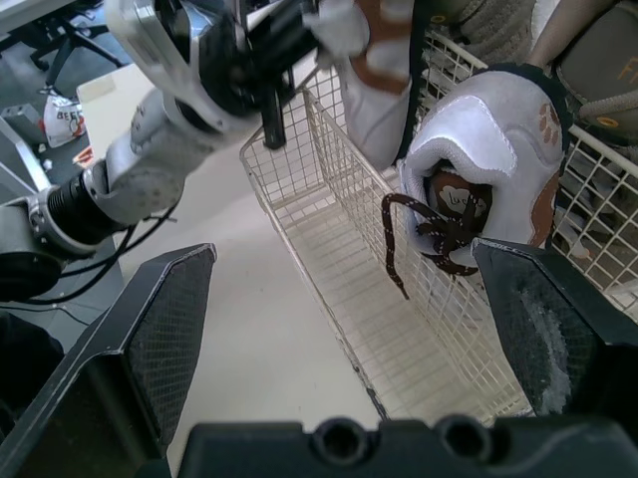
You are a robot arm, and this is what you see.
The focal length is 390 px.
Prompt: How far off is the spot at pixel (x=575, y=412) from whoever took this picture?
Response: 2.5 in.

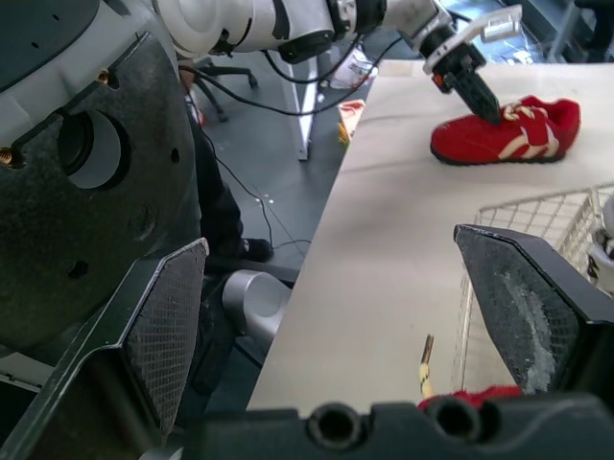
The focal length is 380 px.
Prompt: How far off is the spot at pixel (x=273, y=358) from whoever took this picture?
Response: 13.5 in.

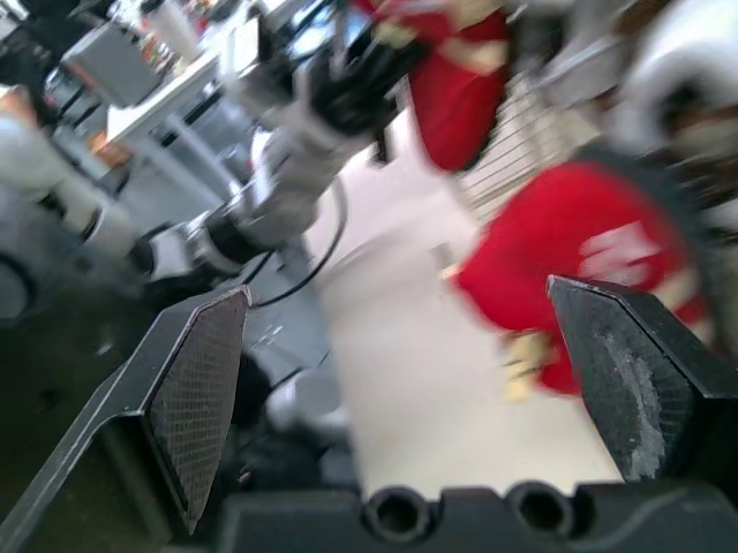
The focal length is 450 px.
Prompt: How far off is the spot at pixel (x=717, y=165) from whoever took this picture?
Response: 5.1 in.

